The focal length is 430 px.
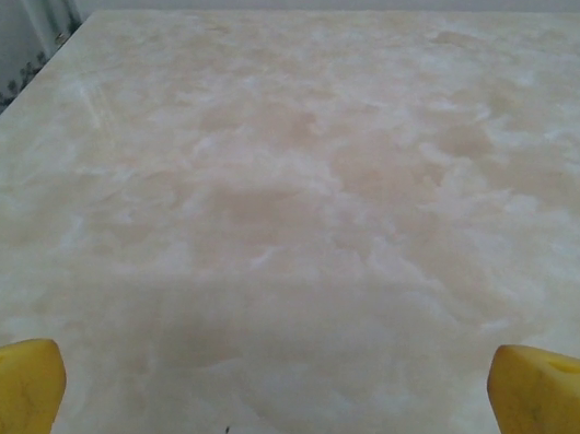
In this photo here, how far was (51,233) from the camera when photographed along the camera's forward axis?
250 millimetres

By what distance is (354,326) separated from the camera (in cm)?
20.8

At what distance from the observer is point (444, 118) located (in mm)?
311

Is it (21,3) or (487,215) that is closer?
(487,215)

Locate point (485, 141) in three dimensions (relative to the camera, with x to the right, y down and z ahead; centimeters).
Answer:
(13.1, -5.1, 29.3)

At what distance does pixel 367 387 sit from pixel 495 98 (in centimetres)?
24.3

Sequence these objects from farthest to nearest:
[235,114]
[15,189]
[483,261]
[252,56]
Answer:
[252,56] → [235,114] → [15,189] → [483,261]

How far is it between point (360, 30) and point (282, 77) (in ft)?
0.345

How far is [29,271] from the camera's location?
23.2cm

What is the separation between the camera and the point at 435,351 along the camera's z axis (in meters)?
0.200

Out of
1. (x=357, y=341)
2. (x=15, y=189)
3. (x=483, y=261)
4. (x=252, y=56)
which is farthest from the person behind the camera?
(x=252, y=56)

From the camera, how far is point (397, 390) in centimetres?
18.8

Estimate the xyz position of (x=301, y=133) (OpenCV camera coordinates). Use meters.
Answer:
(0.008, -0.059, 0.304)

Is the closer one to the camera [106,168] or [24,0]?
[106,168]

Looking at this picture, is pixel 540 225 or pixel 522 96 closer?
pixel 540 225

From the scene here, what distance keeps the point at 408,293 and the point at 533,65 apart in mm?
253

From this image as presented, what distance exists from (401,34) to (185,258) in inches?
11.57

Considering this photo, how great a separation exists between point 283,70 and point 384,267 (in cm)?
20.5

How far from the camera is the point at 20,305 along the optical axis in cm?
21.8

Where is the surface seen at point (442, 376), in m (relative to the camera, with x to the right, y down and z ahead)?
(0.067, 0.070, 0.192)

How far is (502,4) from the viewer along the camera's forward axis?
0.425m

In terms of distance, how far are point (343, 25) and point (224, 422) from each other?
14.23 inches

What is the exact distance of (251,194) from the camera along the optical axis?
10.49 inches
